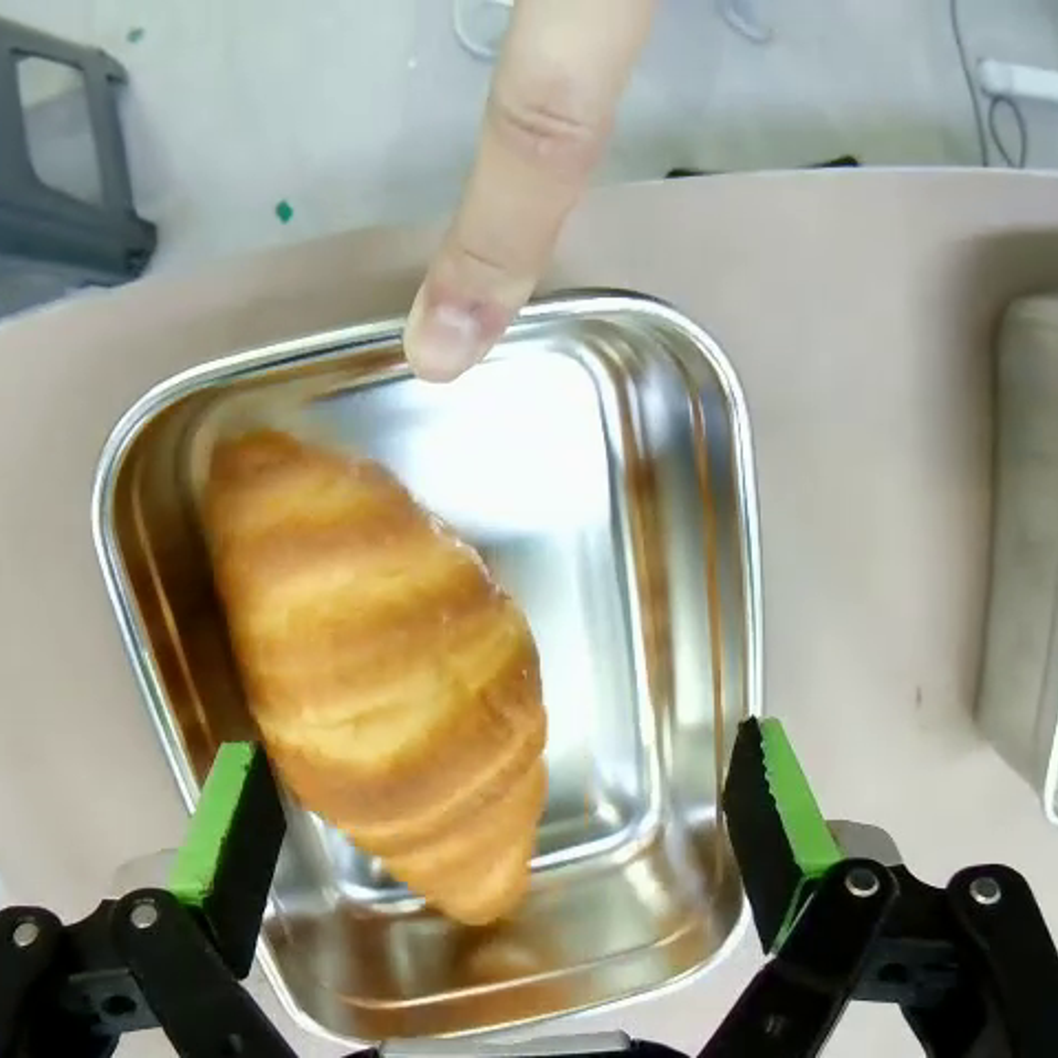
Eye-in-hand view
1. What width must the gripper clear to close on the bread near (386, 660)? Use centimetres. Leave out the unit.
6.5
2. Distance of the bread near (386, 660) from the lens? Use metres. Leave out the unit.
0.165
